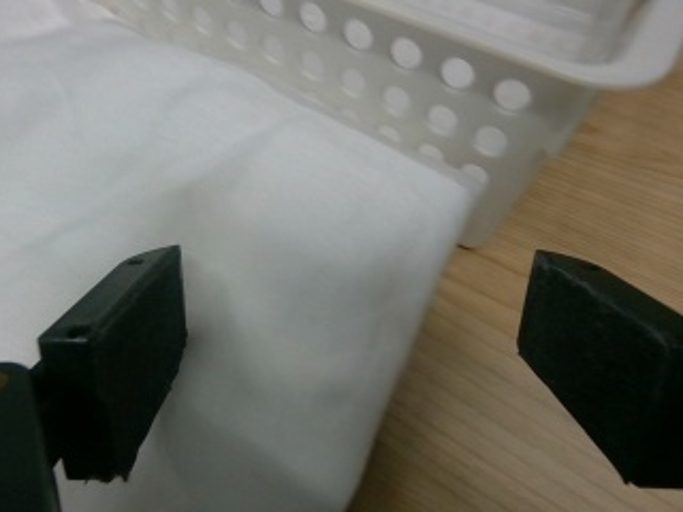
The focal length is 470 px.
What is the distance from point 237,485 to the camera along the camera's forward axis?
0.299 ft

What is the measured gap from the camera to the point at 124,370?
69 mm

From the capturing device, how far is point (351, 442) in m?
0.102

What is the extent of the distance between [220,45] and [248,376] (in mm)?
141

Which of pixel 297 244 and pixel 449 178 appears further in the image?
pixel 449 178

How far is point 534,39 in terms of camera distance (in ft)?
0.841

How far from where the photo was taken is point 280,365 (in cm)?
10.1

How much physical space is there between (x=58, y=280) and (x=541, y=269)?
0.115 m

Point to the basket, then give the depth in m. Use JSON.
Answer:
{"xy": [515, 65], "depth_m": 0.120}

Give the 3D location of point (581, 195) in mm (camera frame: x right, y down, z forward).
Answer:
(100, -25, 202)

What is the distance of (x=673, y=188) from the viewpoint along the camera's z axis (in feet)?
0.682

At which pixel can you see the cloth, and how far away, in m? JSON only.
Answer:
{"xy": [176, 214], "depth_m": 0.131}

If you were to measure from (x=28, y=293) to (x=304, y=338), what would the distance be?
72mm

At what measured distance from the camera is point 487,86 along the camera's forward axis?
130 mm

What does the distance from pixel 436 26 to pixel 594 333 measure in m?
0.084

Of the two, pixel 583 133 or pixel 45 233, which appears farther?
pixel 583 133

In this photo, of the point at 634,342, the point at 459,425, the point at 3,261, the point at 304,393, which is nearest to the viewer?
the point at 634,342

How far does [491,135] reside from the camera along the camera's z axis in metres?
0.141

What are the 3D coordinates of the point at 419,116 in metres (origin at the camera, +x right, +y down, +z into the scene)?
(0.025, -0.045, 0.152)
